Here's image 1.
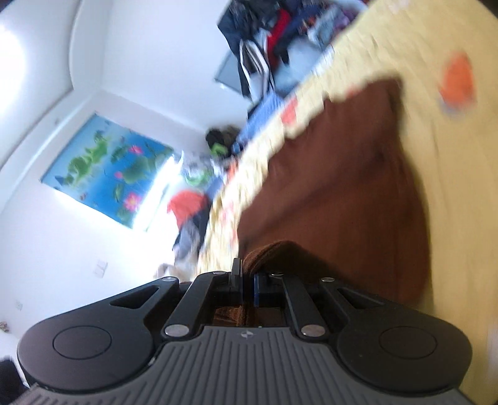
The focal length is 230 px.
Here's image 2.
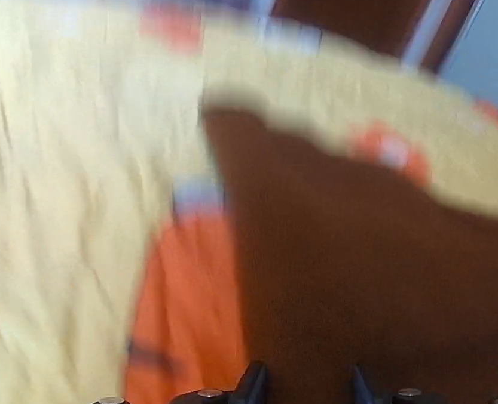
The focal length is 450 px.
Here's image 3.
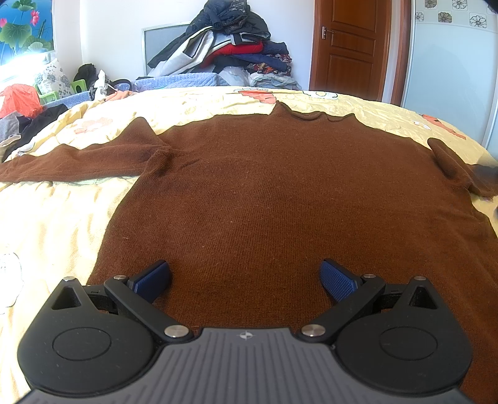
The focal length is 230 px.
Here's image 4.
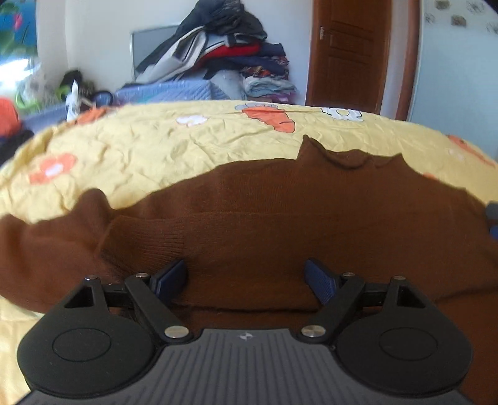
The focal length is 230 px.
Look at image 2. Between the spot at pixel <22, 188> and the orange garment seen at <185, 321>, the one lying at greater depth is the spot at pixel <22, 188>.
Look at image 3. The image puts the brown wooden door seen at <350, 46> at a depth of 6.0 feet.
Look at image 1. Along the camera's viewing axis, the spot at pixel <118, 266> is 6.7 feet out.
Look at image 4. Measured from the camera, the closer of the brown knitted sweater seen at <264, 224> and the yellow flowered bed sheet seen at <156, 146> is the brown knitted sweater.
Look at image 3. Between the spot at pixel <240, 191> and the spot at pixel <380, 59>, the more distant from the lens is the spot at pixel <380, 59>.
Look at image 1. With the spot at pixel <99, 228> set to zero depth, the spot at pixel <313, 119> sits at -5.4 feet.
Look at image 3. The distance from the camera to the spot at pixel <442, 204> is 0.6 feet.
